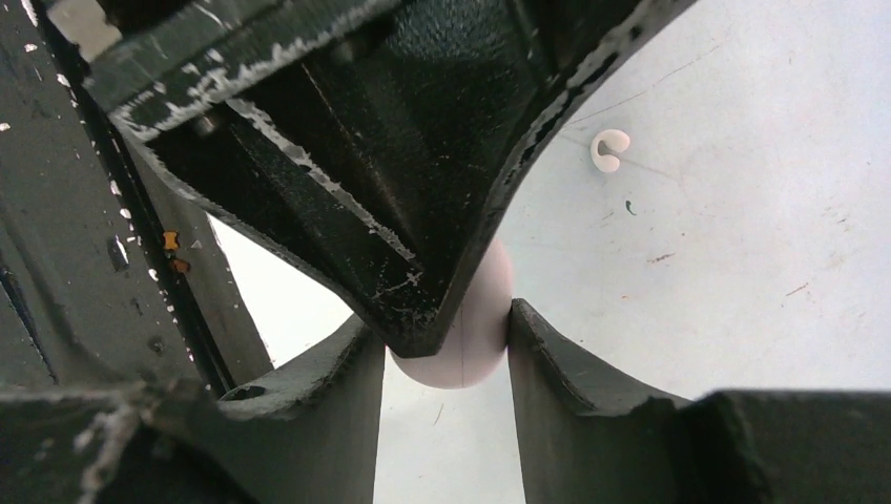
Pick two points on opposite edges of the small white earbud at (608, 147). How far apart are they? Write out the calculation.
Actual size ≈ 2.7 cm
Edge pixels: (598, 168), (617, 130)
Size in the image = √((617 - 598)² + (168 - 130)²) = 42 px
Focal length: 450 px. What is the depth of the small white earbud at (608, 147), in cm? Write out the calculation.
Depth = focal length × actual size / size in the image = 450 × 2.7 / 42 = 28.9 cm
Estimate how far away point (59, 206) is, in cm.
21.8
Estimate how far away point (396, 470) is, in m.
0.284
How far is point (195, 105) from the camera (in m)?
0.062
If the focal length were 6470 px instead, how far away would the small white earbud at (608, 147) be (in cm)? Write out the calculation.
Depth = focal length × actual size / size in the image = 6470 × 2.7 / 42 = 415.9 cm
